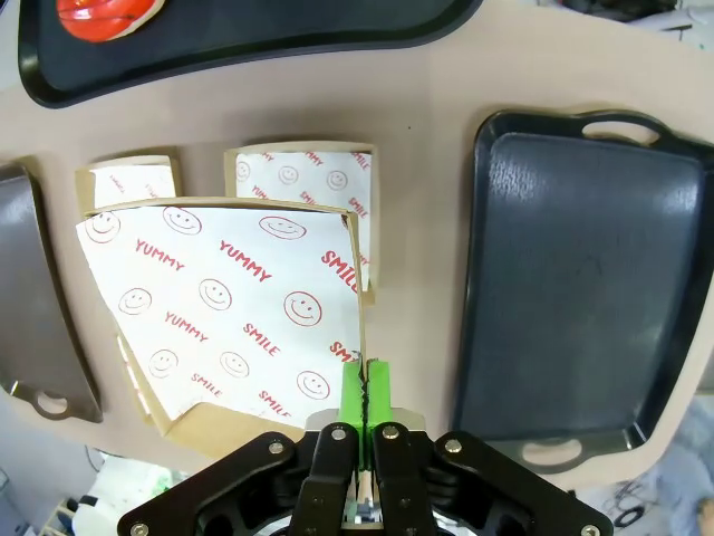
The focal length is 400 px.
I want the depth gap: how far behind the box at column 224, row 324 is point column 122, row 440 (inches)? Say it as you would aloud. fifteen inches
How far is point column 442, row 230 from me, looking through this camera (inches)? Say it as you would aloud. fourteen inches
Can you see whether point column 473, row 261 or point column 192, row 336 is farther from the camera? point column 473, row 261
